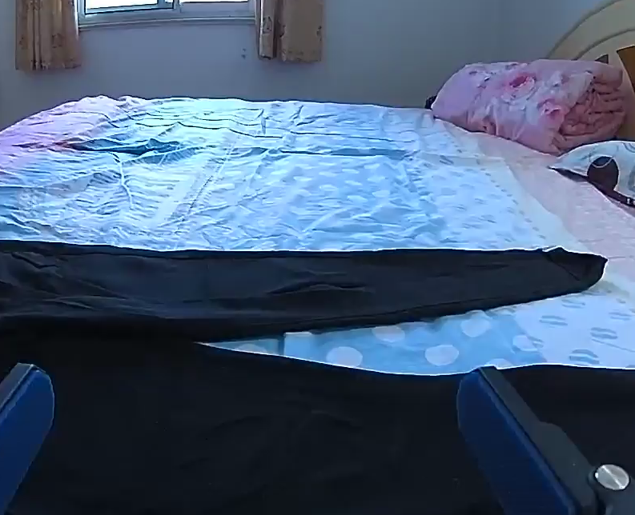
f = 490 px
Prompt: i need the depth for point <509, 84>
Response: Approx. 136.4 centimetres

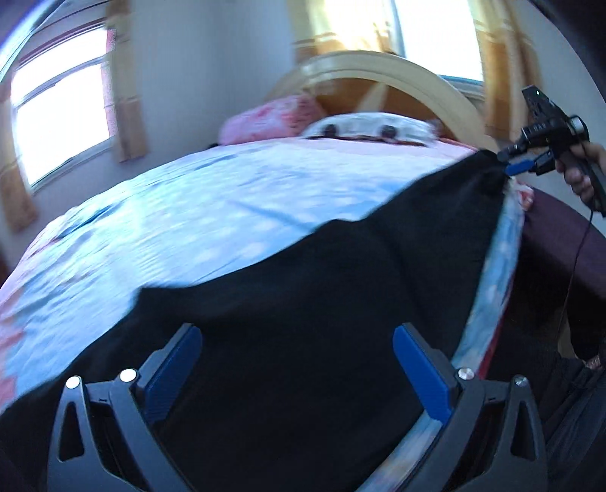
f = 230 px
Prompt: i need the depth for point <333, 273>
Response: Approx. 20.9 centimetres

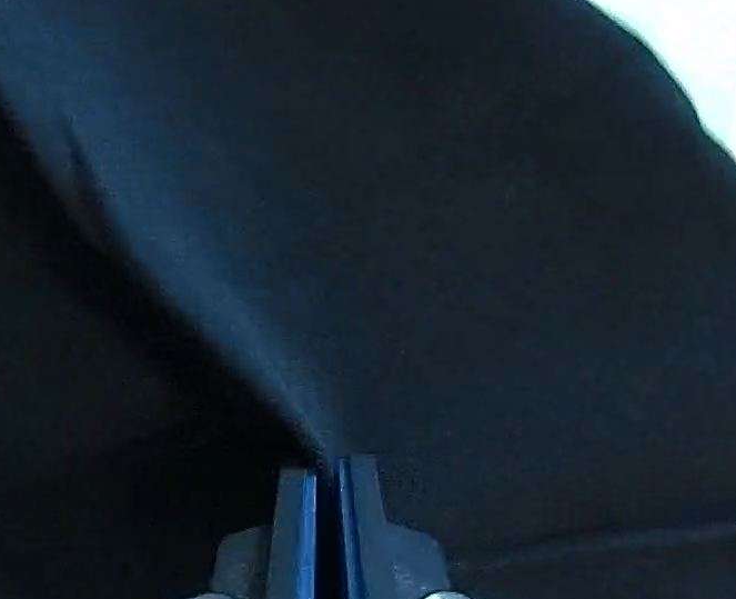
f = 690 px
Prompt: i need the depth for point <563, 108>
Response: Approx. 16.0 centimetres

